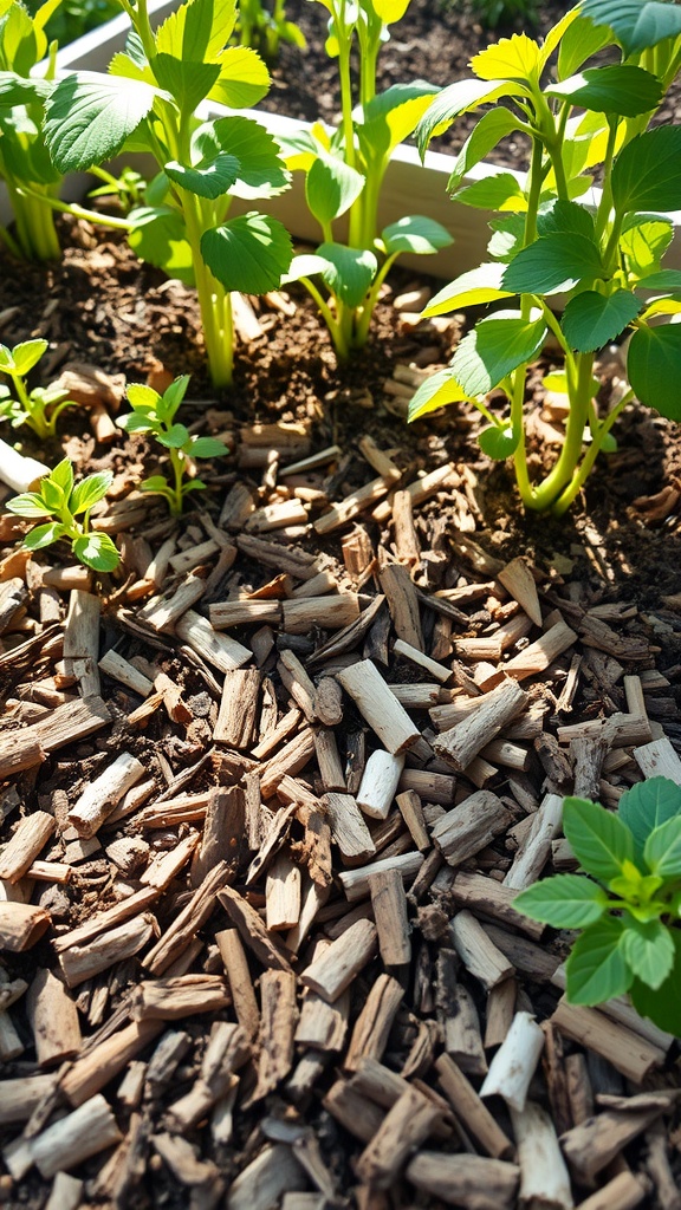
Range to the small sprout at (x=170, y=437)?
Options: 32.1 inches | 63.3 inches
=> 32.1 inches
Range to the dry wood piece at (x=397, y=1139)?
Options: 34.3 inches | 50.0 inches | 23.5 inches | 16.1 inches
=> 23.5 inches
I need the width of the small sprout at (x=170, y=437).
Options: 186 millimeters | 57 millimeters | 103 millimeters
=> 57 millimeters
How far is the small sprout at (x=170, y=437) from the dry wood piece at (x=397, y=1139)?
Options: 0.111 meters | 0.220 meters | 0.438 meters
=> 0.438 meters
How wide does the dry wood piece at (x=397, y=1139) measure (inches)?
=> 0.8 inches.
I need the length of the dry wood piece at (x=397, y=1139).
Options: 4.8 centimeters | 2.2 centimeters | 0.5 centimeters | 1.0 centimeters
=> 4.8 centimeters
